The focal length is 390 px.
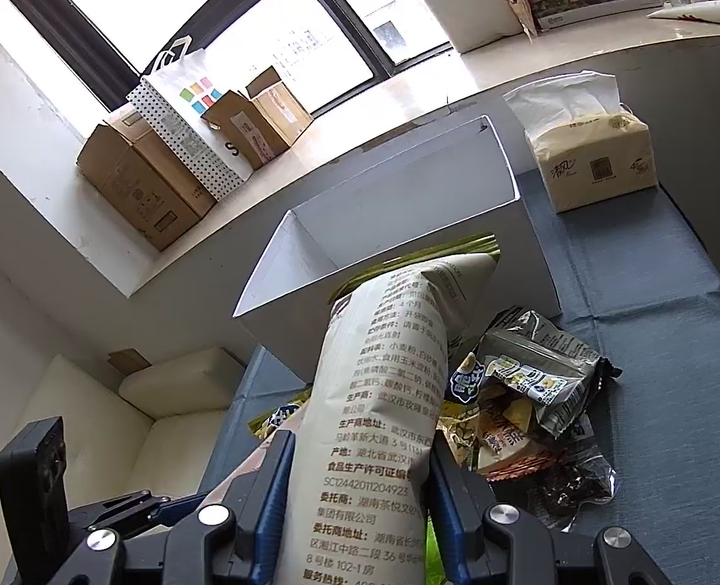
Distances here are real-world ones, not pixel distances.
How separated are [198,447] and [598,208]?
3.469ft

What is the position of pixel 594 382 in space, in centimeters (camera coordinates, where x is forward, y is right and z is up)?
(20.5, 14.8, -5.2)

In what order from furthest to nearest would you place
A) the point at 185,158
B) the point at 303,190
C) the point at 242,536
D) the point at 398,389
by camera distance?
the point at 185,158 → the point at 303,190 → the point at 398,389 → the point at 242,536

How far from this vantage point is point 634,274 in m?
0.278

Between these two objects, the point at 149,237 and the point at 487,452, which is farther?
the point at 149,237

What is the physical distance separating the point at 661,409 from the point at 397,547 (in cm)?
22.9

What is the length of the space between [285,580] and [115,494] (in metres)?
1.393

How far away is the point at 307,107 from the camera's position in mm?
1069

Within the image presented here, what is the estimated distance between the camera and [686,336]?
212 mm

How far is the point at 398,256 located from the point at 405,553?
23.2cm

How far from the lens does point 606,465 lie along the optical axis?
192 millimetres

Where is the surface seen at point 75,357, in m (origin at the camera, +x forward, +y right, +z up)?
(1.131, -1.049, -0.204)

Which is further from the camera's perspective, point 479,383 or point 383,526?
point 479,383

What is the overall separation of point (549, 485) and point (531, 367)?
77 mm

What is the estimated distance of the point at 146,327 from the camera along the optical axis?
3.305 ft

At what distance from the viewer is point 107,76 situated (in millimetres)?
975

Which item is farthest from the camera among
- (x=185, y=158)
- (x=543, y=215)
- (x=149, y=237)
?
(x=149, y=237)

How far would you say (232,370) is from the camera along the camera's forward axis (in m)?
0.986

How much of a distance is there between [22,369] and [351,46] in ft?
4.748

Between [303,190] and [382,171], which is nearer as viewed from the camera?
[382,171]

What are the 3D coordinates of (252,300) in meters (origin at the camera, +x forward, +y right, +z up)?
(0.402, -0.114, -0.007)

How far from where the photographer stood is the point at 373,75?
952 mm

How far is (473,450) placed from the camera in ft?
0.766
